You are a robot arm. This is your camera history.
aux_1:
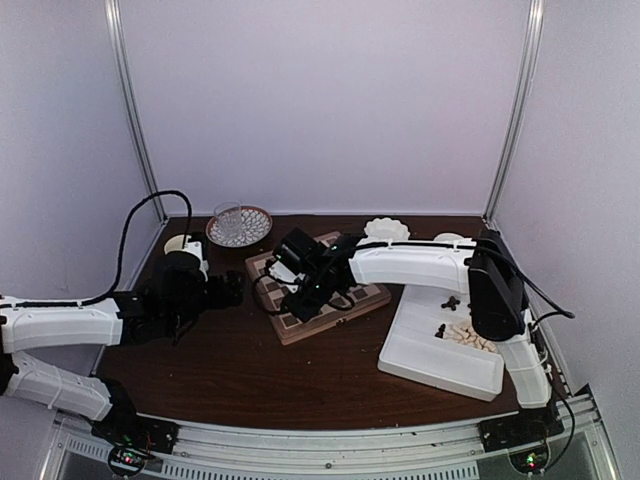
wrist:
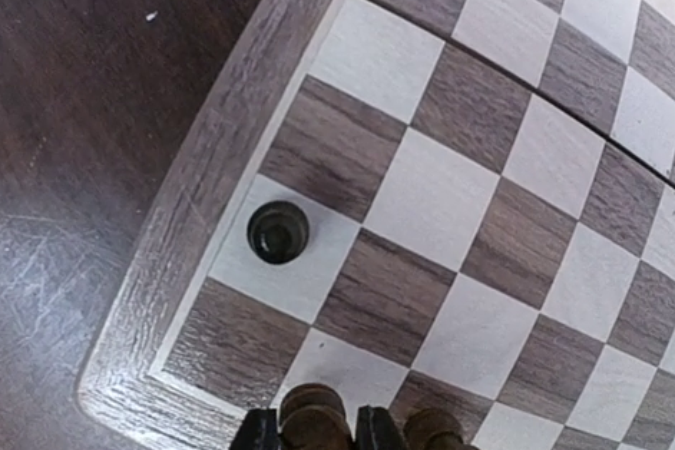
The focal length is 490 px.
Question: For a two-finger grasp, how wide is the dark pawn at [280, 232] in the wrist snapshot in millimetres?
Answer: 16mm

